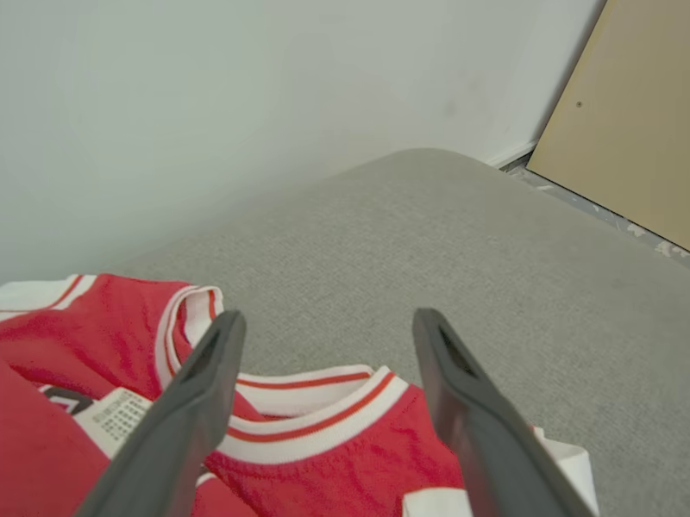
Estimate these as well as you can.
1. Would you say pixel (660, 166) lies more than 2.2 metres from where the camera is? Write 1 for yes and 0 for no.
0
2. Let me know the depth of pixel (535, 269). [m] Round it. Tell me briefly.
The distance between the lens and pixel (535, 269) is 0.33 metres.
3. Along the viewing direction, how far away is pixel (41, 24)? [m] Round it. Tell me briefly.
Pixel (41, 24) appears at a camera distance of 0.28 metres.
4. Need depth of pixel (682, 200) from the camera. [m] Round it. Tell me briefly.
Looking through the camera, pixel (682, 200) is about 1.06 metres away.
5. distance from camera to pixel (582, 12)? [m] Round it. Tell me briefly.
The range from the camera to pixel (582, 12) is 0.99 metres.
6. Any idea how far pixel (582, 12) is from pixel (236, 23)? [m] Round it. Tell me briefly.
Going straight from pixel (582, 12) to pixel (236, 23) covers 0.94 metres.
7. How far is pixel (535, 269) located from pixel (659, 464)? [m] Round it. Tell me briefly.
The estimated distance from pixel (659, 464) to pixel (535, 269) is 0.15 metres.
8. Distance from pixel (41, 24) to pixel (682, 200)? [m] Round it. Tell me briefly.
The estimated distance from pixel (41, 24) to pixel (682, 200) is 1.30 metres.
